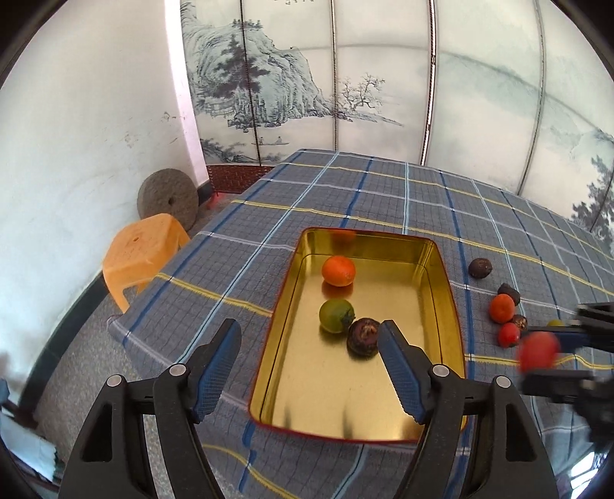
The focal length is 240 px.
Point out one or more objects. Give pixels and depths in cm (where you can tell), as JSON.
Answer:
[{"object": "millstone", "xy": [168, 198], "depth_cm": 130.6}, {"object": "orange stool", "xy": [142, 253], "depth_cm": 61.8}, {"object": "green fruit", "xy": [336, 315], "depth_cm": 22.8}, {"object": "dark brown fruit", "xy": [363, 337], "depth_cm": 21.4}, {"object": "small red tomato", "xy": [509, 334]}]

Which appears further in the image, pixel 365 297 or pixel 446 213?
pixel 446 213

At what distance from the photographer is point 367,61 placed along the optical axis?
736 millimetres

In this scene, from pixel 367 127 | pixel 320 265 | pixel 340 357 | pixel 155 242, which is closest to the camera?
pixel 340 357

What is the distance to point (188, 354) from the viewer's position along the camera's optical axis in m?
0.228

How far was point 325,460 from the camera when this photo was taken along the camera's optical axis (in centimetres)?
15.0

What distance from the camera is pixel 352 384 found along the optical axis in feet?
0.667

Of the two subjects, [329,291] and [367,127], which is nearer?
[329,291]

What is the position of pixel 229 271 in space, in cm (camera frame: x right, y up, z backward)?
(-11.1, -1.6, -32.3)

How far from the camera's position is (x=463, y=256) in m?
0.319

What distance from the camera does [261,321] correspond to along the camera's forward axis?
0.859 feet

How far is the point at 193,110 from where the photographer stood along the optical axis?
4.058ft

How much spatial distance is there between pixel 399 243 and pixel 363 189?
226 mm

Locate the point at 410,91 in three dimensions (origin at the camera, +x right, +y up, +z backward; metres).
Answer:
(0.413, 0.680, -0.706)

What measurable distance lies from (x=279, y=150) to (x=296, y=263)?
1219 mm

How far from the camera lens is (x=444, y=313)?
0.222 metres

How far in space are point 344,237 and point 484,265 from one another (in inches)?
8.42

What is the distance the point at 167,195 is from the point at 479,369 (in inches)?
65.13
